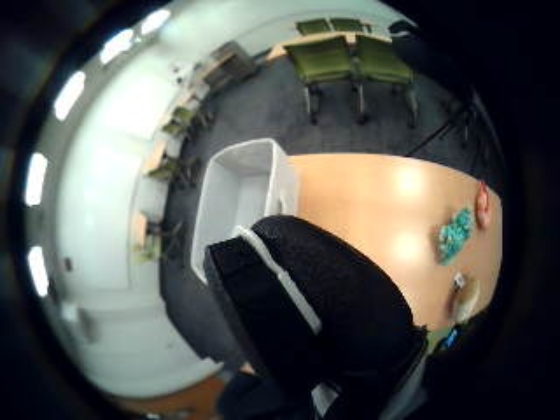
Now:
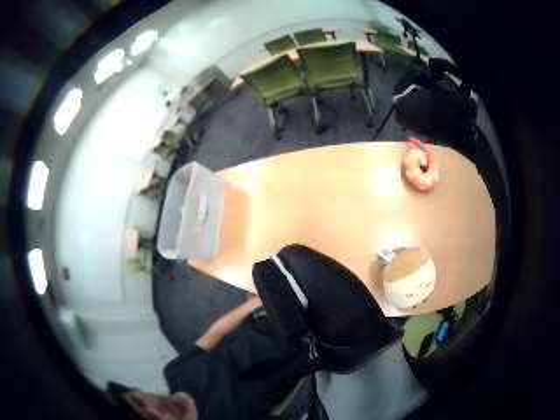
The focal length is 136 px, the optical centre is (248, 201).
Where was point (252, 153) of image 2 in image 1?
[282, 135]
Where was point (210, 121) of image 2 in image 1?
[226, 98]
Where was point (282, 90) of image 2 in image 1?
[327, 71]
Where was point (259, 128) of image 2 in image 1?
[288, 109]
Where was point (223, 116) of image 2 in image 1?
[242, 93]
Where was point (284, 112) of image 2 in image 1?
[319, 95]
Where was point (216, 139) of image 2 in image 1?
[235, 117]
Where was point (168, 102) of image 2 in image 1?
[179, 78]
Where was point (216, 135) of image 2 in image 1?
[235, 113]
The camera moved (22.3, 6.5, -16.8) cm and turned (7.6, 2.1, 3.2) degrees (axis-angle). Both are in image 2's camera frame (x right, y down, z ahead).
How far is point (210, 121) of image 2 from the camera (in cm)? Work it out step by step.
Match in image 1: (226, 98)
Lens distortion: too large to triangulate
Depth by eye ≈ 265.6 cm
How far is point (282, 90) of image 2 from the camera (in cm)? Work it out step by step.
Match in image 1: (327, 71)
Lens distortion: too large to triangulate
Depth by eye ≈ 99.7 cm
